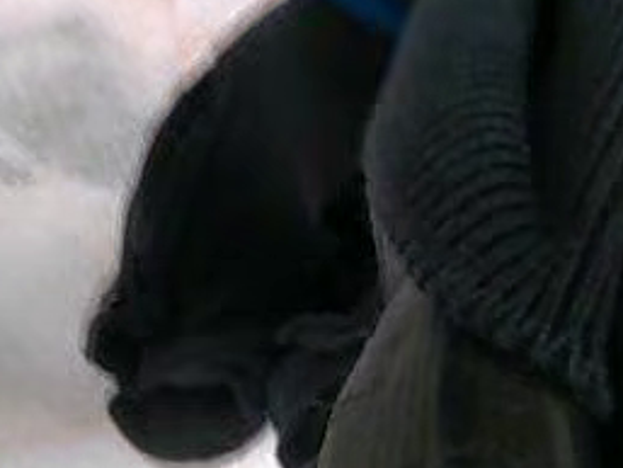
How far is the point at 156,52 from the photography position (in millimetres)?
814

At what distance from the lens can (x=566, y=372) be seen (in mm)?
58

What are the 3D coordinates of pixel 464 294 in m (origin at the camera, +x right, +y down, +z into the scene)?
(0.010, 0.004, 0.062)

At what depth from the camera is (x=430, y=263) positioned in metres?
0.065

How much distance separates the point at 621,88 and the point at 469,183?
1.5 cm

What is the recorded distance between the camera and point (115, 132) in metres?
0.797

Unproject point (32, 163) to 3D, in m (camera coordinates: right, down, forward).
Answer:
(-0.216, -0.055, 0.780)

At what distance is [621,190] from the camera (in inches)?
2.54

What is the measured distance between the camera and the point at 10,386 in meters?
0.750

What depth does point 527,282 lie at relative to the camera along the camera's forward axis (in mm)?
61

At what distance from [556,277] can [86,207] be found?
0.748 m

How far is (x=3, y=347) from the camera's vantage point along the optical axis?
75.4cm
